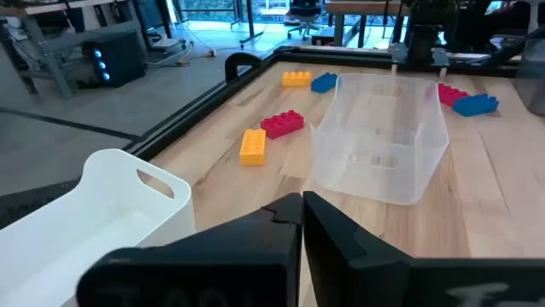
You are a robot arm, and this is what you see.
1. Tell me whether the orange brick at x=252, y=148 or the red block at x=283, y=124 is closer to the end effector's fingertips.
It's the orange brick.
